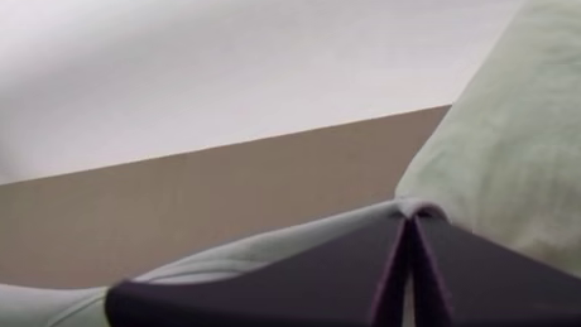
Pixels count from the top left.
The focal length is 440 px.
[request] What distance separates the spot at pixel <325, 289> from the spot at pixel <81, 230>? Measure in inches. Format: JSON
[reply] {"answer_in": 17.9}
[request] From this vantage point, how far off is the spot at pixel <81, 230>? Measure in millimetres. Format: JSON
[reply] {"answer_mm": 438}
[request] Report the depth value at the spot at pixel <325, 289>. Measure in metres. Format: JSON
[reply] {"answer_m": 0.055}
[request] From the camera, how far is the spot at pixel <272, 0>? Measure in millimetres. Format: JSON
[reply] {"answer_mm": 365}
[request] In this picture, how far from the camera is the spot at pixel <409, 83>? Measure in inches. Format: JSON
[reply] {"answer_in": 15.4}
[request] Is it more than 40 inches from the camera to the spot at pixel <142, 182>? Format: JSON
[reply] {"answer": false}
